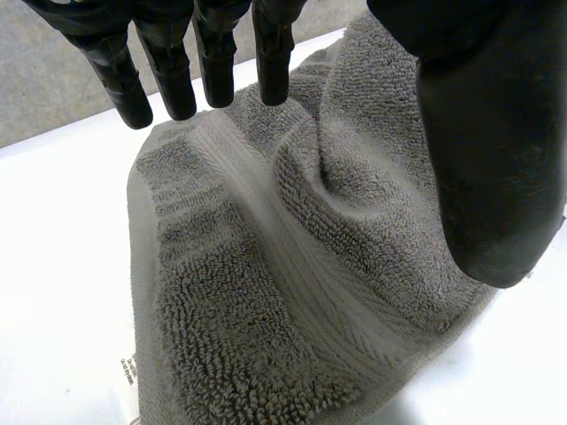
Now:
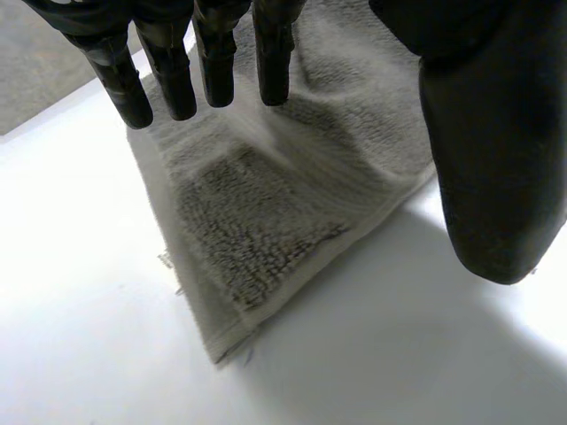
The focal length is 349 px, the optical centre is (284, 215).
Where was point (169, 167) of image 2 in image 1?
[161, 242]
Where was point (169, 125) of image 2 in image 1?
[173, 186]
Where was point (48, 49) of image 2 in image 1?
[76, 73]
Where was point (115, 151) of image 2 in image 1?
[112, 197]
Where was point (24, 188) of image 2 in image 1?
[7, 214]
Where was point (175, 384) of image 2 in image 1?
out of view
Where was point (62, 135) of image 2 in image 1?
[65, 162]
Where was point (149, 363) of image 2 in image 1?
out of view
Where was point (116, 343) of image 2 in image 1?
out of view
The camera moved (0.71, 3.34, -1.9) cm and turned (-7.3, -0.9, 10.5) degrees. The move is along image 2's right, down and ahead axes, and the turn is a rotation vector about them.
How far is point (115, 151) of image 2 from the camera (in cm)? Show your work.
Match in image 1: (112, 197)
Lens distortion: small
Without the rotation = (112, 197) rotated by (7.3, 0.9, -10.5) degrees = (113, 184)
Shift in y = 184 − 151 = 33 px
Pixels from centre = 184 − 215 = -31 px
Depth = (focal length × move down − pixels from centre × move ahead) ÷ shift = (349 × 3.34 − (-31) × (-1.9)) ÷ 33 = (1165.66 − 58.9) ÷ 33 = 1106.76 ÷ 33 = 33.5 cm
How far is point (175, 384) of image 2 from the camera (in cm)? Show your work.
Match in image 1: out of view, so can't triangulate
Depth ≈ 13.0 cm
